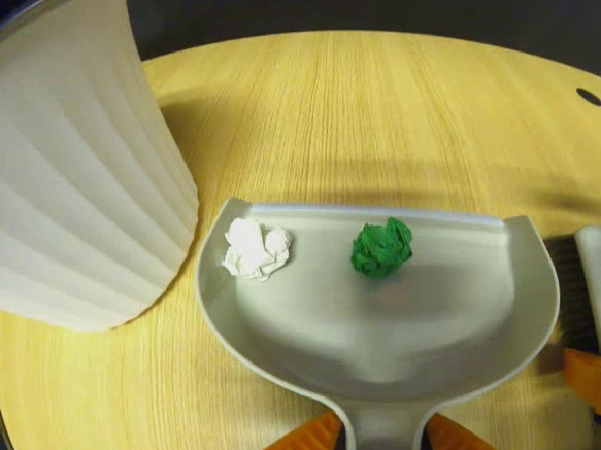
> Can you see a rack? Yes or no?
No.
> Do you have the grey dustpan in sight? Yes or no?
Yes.
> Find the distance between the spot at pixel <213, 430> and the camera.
15.8 cm.
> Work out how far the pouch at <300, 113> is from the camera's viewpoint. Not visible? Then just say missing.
missing
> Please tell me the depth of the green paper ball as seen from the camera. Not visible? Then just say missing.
16.5 cm.
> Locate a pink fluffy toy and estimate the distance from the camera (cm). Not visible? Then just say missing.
missing
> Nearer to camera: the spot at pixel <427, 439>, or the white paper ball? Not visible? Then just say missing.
The spot at pixel <427, 439>.
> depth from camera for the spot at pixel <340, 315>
17.0 cm.
